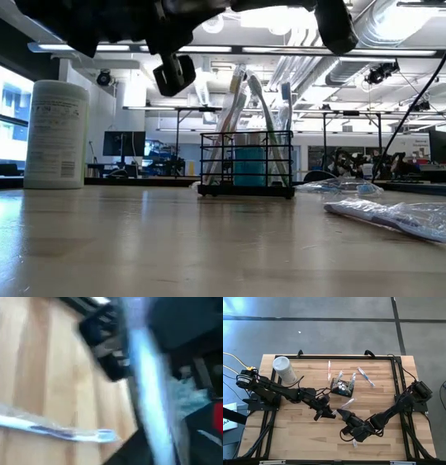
Compute the depth of point x=51, y=340 in camera coordinates.
Answer:
0.417 m
Is the gap between the camera and the pale toothbrush at x=151, y=398 smaller than 0.1 m? Write 1 for yes and 0 for no.
Answer:
1
Report the depth value at point x=128, y=307.
Answer:
0.089 m
Tell me the depth offset from point x=174, y=434 to point x=1, y=354.
Answer:
0.245 m
How far does point x=28, y=415 sit from the pale toothbrush at x=151, y=398?
Answer:
0.244 m
Which of point x=87, y=345 and point x=28, y=415 is at the greater distance from the camera?
Answer:
Point x=28, y=415
